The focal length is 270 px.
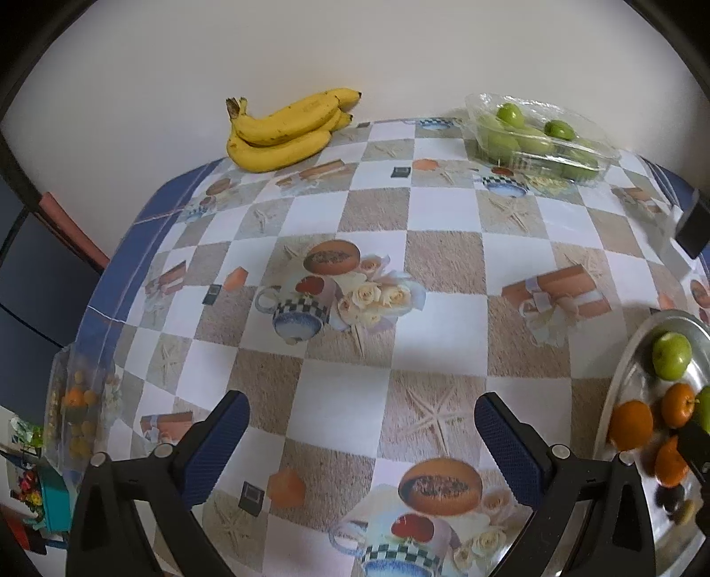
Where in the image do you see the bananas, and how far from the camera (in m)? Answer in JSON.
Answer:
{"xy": [287, 128], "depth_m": 0.297}

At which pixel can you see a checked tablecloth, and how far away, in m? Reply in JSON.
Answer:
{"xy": [355, 214], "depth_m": 0.255}

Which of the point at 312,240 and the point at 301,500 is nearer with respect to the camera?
the point at 301,500

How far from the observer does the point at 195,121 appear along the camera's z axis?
14.44 inches

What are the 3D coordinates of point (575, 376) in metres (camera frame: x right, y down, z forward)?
(0.151, 0.045, 0.143)

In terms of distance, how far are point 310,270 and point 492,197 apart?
0.188m

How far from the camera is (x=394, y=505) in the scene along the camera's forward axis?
138 mm

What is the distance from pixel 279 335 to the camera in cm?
21.4

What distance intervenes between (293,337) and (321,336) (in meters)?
0.024

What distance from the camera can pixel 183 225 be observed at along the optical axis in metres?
0.346

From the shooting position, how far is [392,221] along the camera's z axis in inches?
9.38

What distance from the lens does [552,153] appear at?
0.199 meters

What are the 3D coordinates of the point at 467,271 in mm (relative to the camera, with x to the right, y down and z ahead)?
(84, -31, 199)

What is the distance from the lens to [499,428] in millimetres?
82

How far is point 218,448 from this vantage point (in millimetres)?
74

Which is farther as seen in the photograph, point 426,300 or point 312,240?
point 312,240

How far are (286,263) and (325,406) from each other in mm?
137

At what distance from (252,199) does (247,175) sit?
0.086 metres
